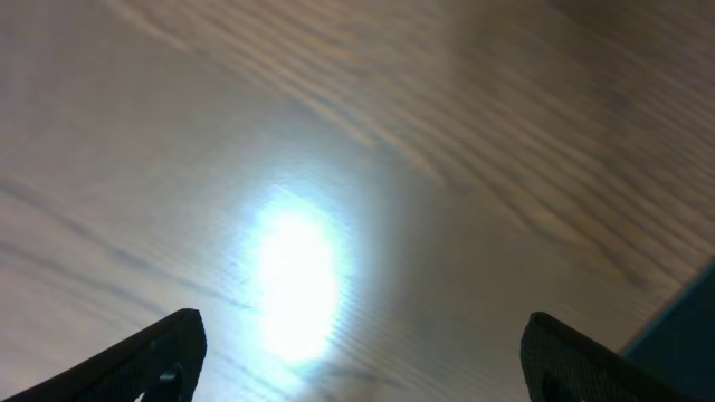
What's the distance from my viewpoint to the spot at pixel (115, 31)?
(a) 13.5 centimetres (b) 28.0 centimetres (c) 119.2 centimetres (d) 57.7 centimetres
(b)
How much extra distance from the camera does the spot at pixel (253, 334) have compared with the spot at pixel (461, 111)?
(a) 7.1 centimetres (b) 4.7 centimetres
(a)
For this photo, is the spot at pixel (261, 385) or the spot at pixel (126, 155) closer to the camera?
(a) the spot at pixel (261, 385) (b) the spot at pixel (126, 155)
(b)
